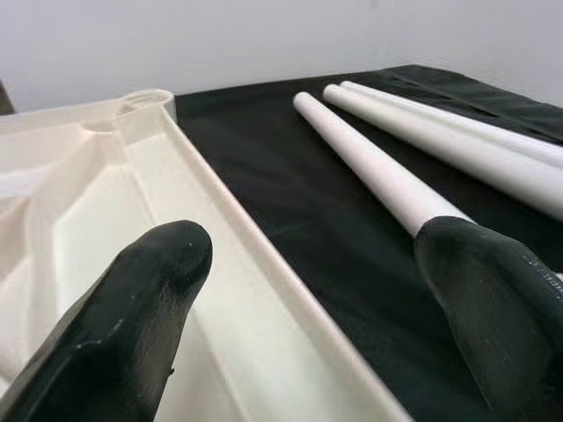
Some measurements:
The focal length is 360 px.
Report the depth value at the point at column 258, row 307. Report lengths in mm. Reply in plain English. Roughly 180 mm from the viewpoint.
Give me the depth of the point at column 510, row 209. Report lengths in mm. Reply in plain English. The depth is 270 mm.
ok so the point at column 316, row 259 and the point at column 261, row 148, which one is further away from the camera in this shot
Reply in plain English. I think the point at column 261, row 148.
